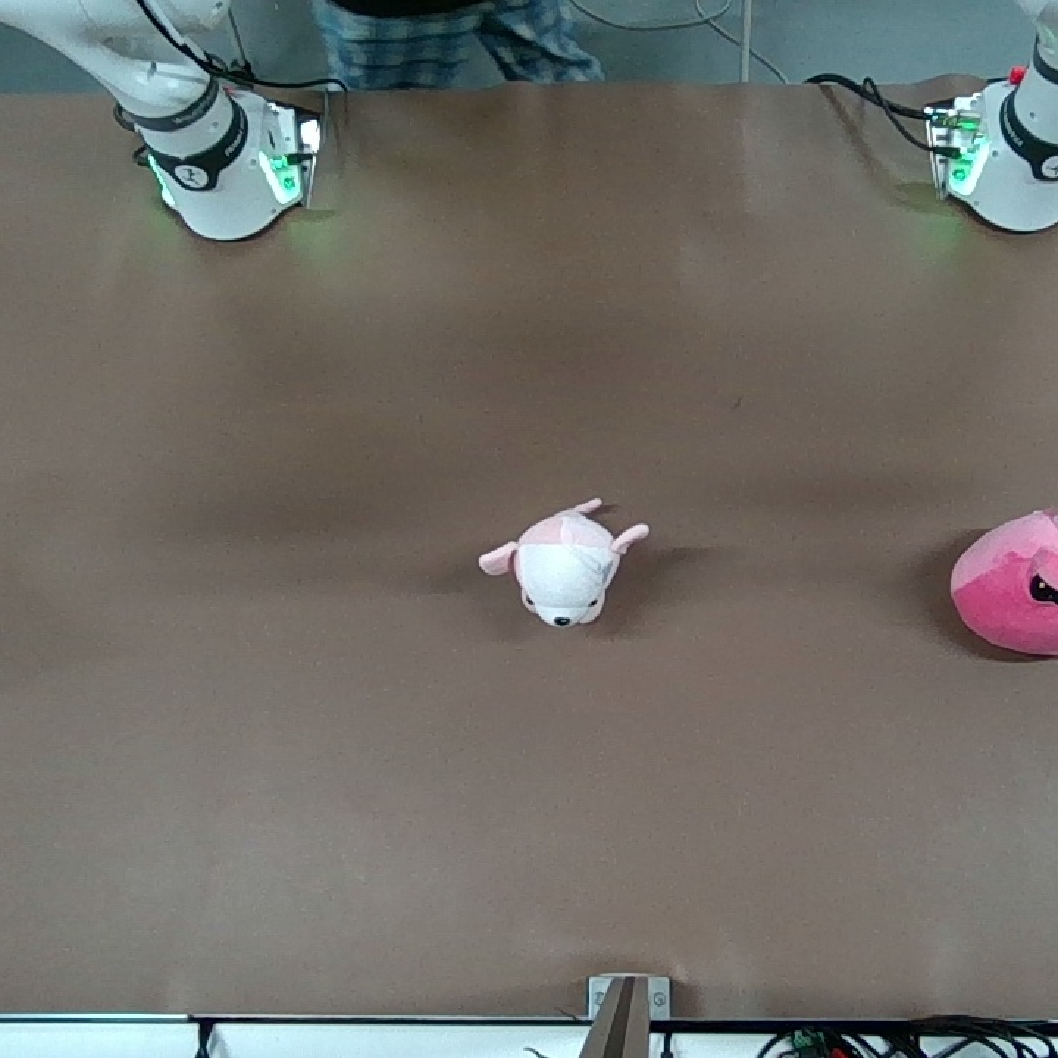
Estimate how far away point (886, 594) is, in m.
1.102
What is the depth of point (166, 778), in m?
1.048
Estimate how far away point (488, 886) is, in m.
1.003
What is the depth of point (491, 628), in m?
1.102
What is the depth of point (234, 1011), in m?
0.967
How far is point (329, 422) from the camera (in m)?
1.198
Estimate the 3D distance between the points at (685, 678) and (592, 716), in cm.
11.1
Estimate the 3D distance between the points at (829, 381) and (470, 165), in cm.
57.9
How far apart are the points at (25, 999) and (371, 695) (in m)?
0.441
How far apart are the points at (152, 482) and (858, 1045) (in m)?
1.004
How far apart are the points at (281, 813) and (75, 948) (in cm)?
23.5
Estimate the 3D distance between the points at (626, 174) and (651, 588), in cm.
58.2
